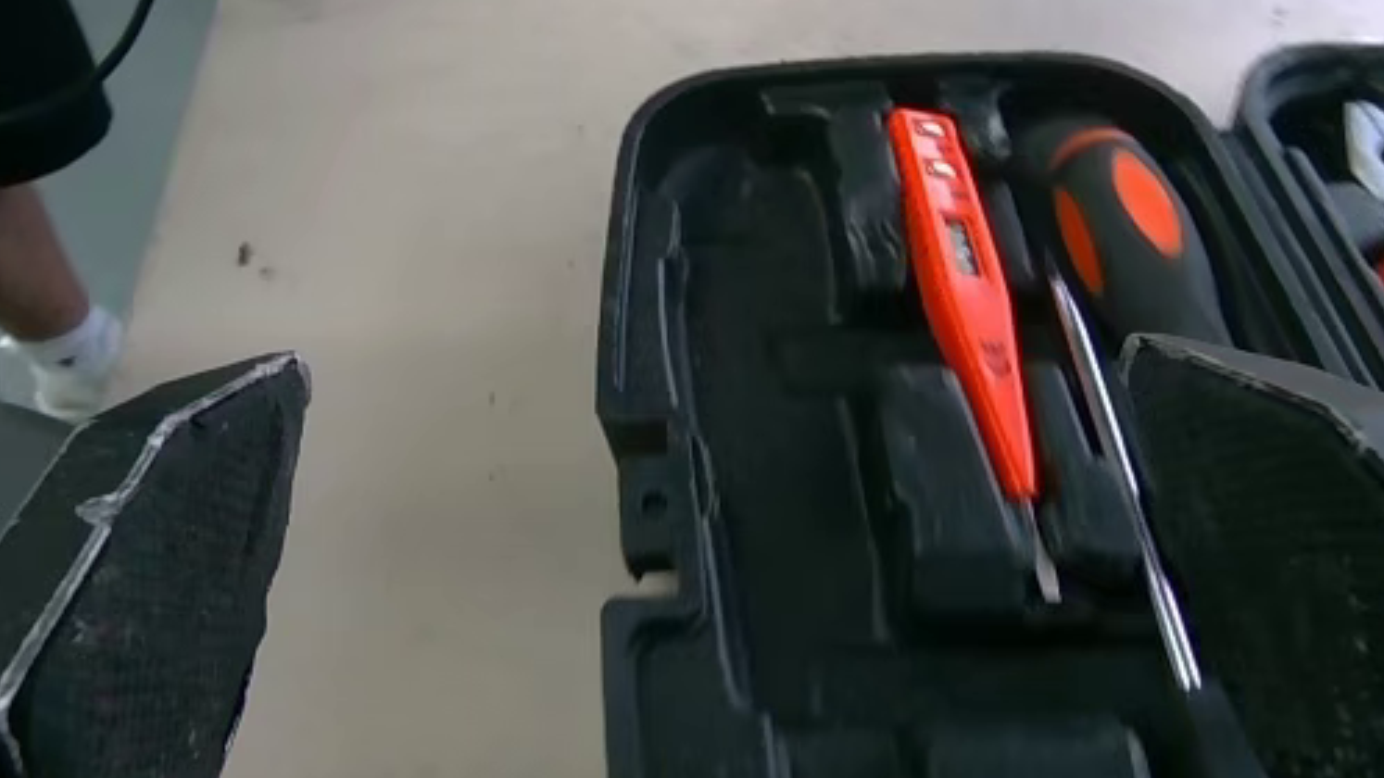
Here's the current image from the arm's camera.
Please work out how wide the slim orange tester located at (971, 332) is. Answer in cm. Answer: 1.7 cm
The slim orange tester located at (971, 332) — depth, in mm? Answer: 217 mm
